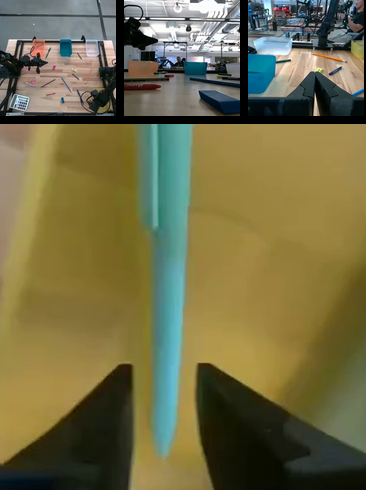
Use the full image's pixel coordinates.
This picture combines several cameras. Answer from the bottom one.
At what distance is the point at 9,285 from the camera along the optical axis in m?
0.109

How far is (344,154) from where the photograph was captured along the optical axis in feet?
0.405

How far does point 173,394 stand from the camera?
149 millimetres

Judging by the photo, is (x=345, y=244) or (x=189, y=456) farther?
(x=189, y=456)

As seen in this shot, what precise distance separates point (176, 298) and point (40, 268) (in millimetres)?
42

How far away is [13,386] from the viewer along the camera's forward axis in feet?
0.417

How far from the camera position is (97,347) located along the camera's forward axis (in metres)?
0.131

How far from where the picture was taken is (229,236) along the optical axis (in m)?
0.125

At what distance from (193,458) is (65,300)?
0.095 meters

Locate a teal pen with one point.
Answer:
(163, 274)

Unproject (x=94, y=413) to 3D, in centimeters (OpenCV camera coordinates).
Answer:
(-1.6, 2.0, 7.2)

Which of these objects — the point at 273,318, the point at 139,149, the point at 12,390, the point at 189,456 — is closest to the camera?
the point at 139,149

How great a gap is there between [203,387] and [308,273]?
0.216 feet

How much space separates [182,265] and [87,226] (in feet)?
0.103

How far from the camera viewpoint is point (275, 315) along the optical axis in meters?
0.148

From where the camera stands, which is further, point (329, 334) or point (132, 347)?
point (329, 334)

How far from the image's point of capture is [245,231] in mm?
126

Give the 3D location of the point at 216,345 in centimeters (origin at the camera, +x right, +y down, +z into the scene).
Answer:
(1.2, 1.4, 14.6)
